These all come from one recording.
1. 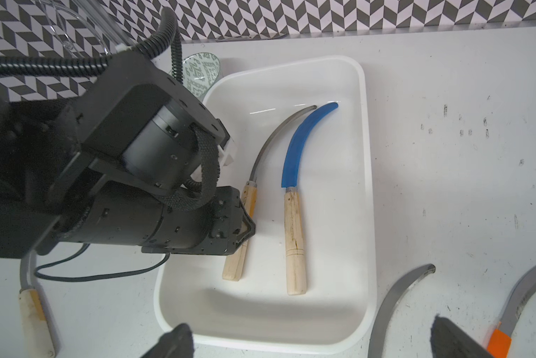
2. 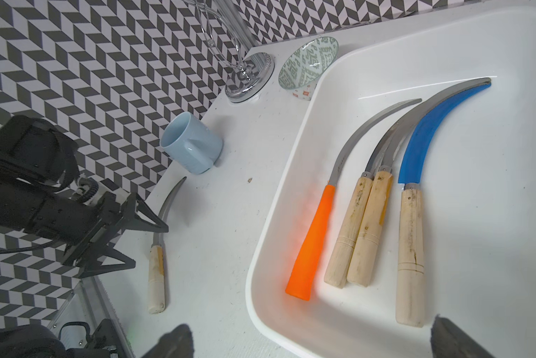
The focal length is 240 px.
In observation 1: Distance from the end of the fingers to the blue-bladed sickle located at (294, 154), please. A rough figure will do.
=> approx 29 centimetres
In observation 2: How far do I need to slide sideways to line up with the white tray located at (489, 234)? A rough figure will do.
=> For the white tray located at (489, 234): 18 centimetres to the right.
